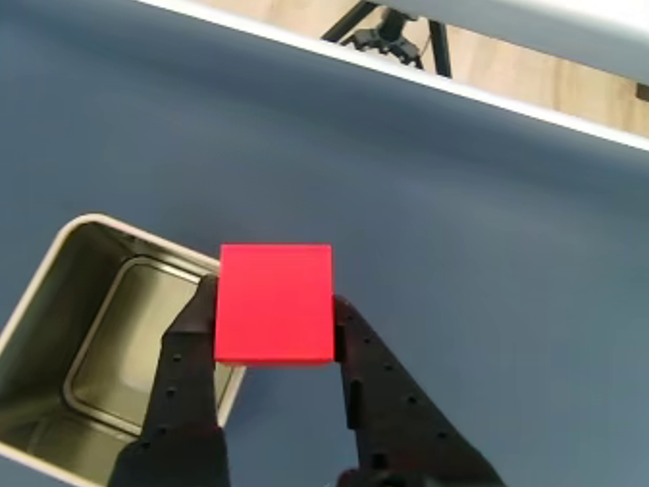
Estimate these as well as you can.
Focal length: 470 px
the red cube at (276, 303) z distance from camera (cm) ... 13
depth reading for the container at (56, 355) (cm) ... 21
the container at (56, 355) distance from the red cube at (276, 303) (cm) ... 14
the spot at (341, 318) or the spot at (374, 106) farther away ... spot at (374, 106)
